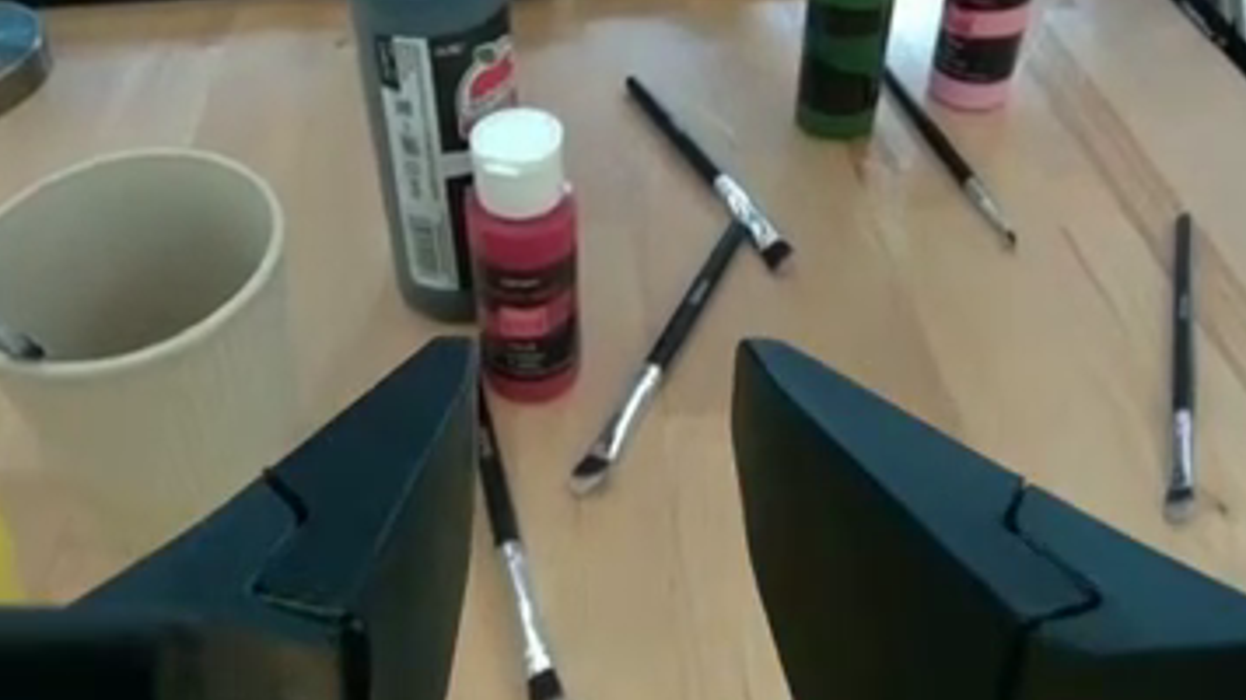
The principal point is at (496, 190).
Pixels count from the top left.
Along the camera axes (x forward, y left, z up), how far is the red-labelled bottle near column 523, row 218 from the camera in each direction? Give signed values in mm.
(331, -8, -8)
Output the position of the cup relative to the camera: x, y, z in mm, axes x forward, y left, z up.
(324, 109, -25)
